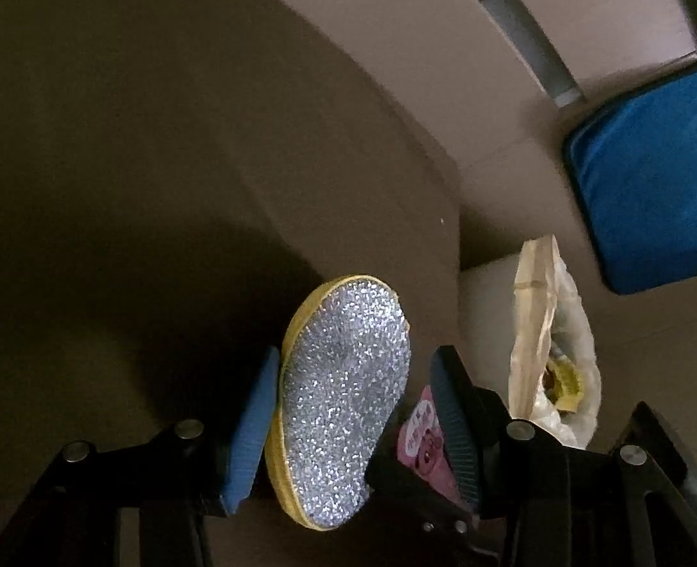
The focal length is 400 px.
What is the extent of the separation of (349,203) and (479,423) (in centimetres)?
17.5

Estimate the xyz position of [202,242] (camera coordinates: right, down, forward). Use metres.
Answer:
(-0.064, -0.017, 0.163)

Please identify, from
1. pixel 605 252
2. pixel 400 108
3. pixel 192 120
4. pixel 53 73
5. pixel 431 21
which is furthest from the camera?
pixel 605 252

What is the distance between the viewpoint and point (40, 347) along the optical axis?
0.346 ft

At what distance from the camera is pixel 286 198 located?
203mm

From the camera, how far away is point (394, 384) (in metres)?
0.168

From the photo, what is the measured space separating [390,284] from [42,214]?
0.633 ft

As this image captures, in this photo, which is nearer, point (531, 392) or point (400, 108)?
point (531, 392)

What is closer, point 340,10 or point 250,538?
point 250,538

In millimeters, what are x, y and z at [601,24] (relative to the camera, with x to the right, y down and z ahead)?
(199, -197, 211)

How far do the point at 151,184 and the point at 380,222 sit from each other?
14.6 cm

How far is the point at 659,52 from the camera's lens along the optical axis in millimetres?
208

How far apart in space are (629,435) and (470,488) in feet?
0.514

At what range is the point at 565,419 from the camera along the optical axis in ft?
1.159

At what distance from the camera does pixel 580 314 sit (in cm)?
42.8

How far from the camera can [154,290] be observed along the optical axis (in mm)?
142

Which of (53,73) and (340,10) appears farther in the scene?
(340,10)

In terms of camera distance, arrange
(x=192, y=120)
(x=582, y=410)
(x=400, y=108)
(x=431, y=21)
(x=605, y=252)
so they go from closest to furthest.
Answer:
(x=192, y=120) < (x=431, y=21) < (x=400, y=108) < (x=582, y=410) < (x=605, y=252)

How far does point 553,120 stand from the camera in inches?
11.99

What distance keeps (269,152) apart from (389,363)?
5.00 inches

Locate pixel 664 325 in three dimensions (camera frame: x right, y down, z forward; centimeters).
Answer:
(49.2, 7.9, 47.1)

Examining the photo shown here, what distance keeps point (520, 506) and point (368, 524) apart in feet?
0.494

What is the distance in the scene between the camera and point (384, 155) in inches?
10.98
